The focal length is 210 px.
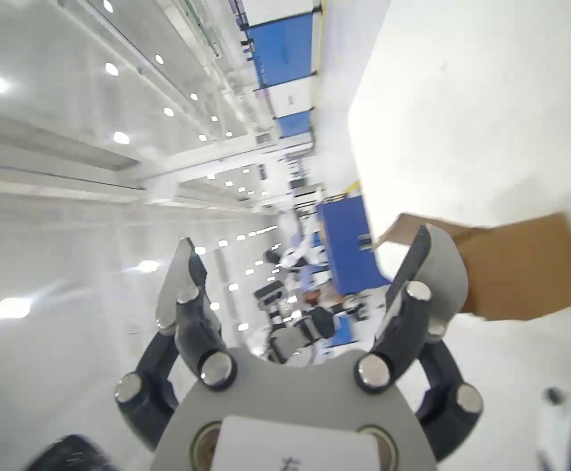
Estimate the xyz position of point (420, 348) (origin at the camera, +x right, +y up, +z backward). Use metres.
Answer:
(0.038, -0.037, -0.062)

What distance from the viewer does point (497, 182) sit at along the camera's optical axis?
255 millimetres

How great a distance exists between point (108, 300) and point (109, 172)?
7.597 ft

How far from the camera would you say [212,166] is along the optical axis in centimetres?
488.8

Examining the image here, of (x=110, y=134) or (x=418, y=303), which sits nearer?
(x=418, y=303)

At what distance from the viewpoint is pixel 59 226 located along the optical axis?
9.227ft

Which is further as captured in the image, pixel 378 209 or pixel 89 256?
pixel 89 256

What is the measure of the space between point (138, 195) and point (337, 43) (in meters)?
4.169

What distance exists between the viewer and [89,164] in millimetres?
3527

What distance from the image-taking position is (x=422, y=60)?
0.332 meters

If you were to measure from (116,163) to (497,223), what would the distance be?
519.9 cm

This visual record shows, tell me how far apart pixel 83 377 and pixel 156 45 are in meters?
5.668

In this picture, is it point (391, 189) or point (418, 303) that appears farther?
point (391, 189)

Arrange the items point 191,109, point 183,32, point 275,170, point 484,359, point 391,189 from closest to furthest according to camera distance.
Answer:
point 484,359 → point 391,189 → point 183,32 → point 191,109 → point 275,170

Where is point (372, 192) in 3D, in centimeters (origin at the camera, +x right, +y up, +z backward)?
(27.3, 10.7, -70.9)

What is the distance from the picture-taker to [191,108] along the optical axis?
507.6cm

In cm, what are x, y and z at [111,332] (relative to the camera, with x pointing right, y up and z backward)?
(-272.9, -163.9, -303.2)

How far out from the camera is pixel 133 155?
3.838m

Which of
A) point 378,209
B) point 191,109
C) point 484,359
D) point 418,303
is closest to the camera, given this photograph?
point 418,303

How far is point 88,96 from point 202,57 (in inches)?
96.59

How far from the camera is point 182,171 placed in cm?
458.3

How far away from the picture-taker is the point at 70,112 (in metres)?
2.855

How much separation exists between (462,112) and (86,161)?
16.518 feet
